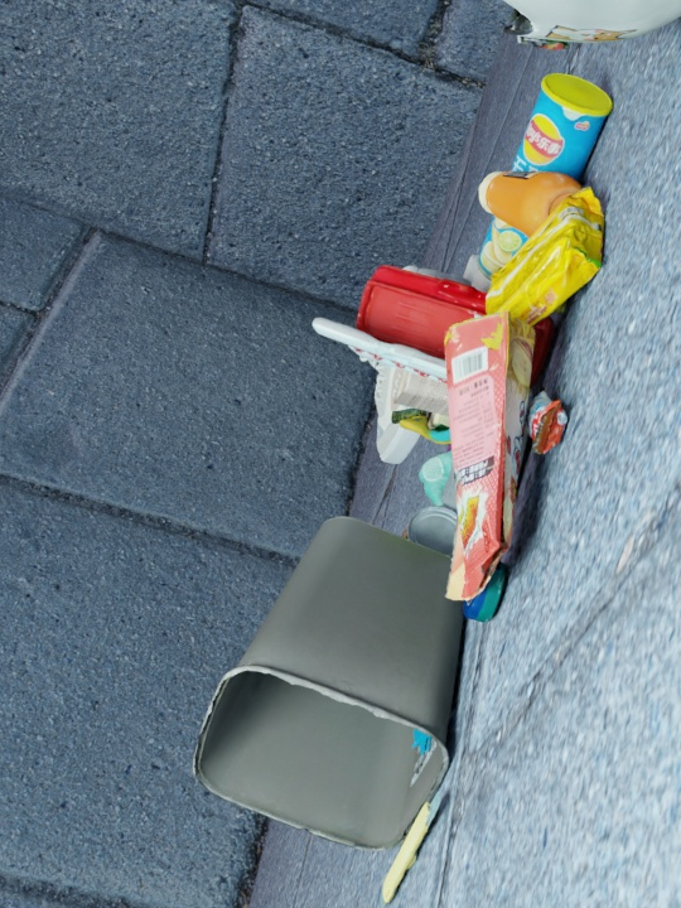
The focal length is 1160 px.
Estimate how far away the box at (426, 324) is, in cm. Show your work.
Opposite edges: (362, 292), (552, 349)
True size across the line of sight ~ 18.0 cm
Size in the image = sqrt((552 - 362)**2 + (349 - 292)**2) = 198 px
Depth = focal length * true size / size in the image = 1160 * 18.0 / 198 = 105.5 cm
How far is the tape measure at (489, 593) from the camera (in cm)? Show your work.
Opposite edges: (509, 568), (466, 618)
True size across the line of sight ~ 5.3 cm
Size in the image = sqrt((509 - 466)**2 + (618 - 568)**2) = 66 px
Depth = focal length * true size / size in the image = 1160 * 5.3 / 66 = 93.2 cm
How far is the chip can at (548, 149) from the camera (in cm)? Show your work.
Opposite edges: (570, 74), (481, 290)
True size across the line of sight ~ 23.4 cm
Size in the image = sqrt((570 - 481)**2 + (290 - 74)**2) = 234 px
Depth = focal length * true size / size in the image = 1160 * 23.4 / 234 = 116.0 cm
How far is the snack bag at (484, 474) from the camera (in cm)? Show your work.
Opposite edges: (480, 316), (480, 592)
True size across the line of sight ~ 21.3 cm
Size in the image = 592 - 316 = 276 px
Depth = focal length * true size / size in the image = 1160 * 21.3 / 276 = 89.5 cm
